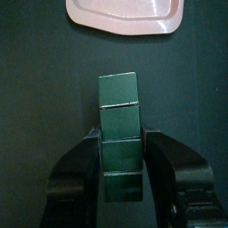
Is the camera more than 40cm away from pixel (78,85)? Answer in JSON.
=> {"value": false}
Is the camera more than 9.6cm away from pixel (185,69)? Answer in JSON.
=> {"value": true}
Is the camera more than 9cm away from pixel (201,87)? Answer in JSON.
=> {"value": true}
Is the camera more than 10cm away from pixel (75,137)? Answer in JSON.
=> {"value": true}
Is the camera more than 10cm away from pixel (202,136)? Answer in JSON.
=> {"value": true}
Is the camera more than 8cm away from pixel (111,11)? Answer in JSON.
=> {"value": true}
